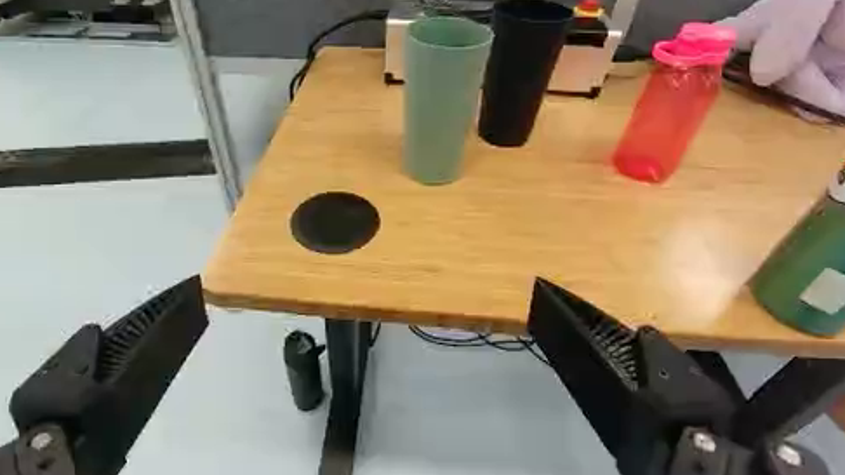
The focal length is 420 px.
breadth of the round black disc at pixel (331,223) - 9.5 cm
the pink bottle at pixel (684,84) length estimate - 17.5 cm
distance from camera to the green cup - 42.0 cm
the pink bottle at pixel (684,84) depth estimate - 41.9 cm
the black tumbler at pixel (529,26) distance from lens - 44.7 cm
